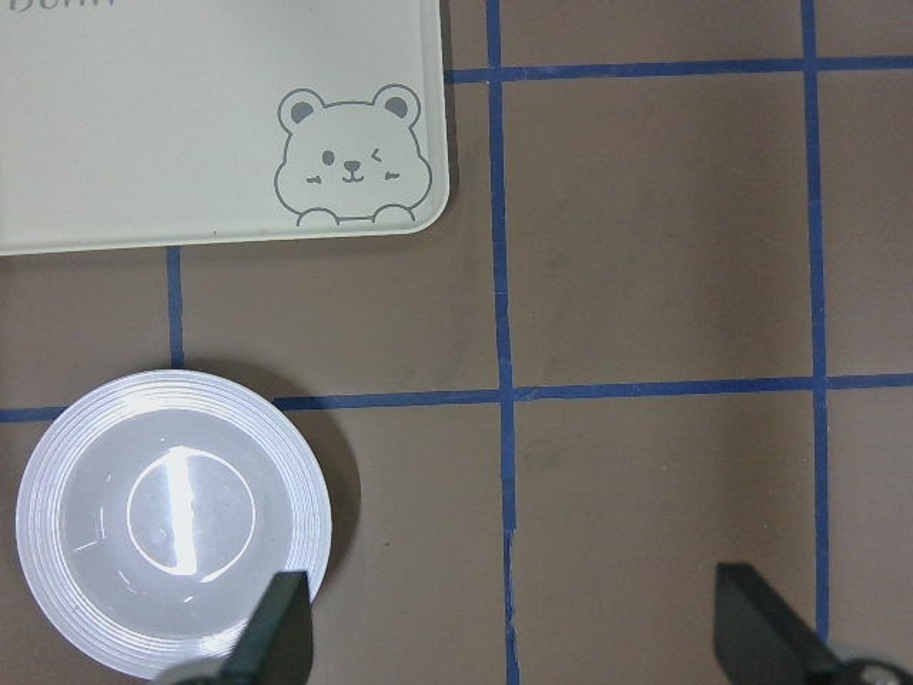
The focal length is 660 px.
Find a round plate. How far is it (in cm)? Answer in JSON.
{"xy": [173, 488], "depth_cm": 49.1}
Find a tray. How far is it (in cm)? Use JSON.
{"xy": [166, 122], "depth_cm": 48.8}
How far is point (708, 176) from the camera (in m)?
0.496
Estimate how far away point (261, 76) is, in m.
0.488
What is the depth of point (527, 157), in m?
0.494
